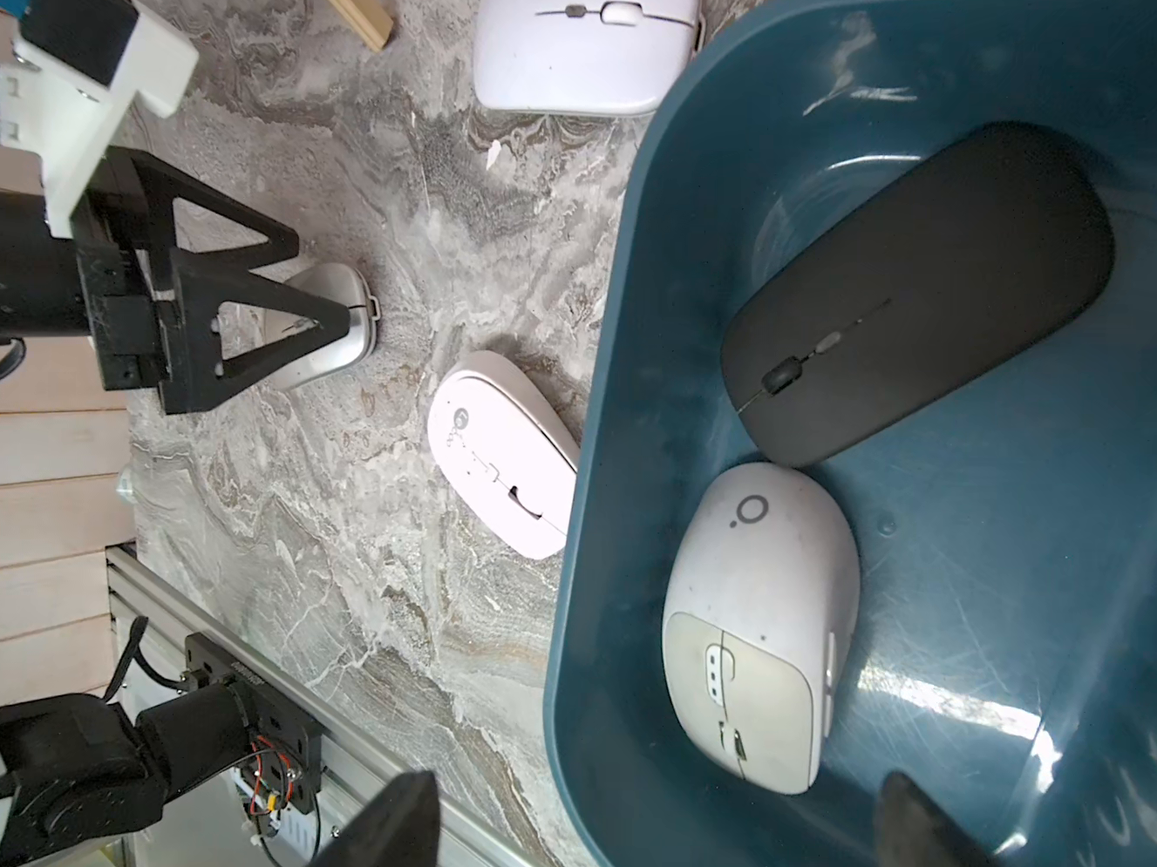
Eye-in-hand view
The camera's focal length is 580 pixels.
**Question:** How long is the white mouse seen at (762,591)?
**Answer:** 10.3 centimeters

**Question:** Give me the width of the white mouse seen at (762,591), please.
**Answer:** 6.3 centimeters

